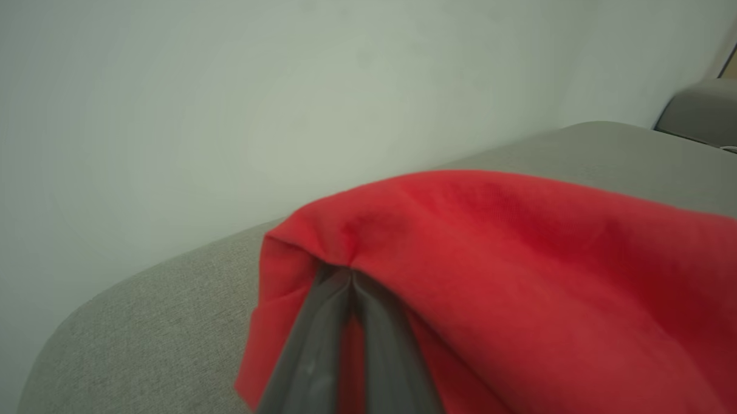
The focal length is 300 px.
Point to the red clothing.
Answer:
(522, 263)

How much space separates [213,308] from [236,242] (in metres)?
0.080

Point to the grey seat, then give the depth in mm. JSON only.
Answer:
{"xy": [157, 329], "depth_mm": 176}

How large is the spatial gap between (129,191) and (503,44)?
0.474 metres

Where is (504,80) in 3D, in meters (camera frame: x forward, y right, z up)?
(0.433, 0.194, 0.181)

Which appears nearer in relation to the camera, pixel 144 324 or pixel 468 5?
pixel 144 324

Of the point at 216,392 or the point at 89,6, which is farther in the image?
the point at 89,6

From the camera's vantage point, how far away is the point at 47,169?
9.10 inches

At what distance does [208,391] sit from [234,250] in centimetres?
12.4

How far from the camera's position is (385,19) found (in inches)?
12.46

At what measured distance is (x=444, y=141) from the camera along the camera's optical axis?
431mm

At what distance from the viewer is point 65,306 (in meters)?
0.286

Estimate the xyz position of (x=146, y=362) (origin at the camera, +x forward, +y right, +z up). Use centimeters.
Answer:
(15.8, -12.8, -8.9)

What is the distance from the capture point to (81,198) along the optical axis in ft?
0.833

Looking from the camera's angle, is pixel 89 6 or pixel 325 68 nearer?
pixel 89 6

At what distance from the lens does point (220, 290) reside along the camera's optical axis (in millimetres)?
204

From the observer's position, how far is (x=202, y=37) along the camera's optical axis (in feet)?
0.821

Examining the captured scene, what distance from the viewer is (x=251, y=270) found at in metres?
0.224

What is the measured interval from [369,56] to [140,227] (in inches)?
11.75
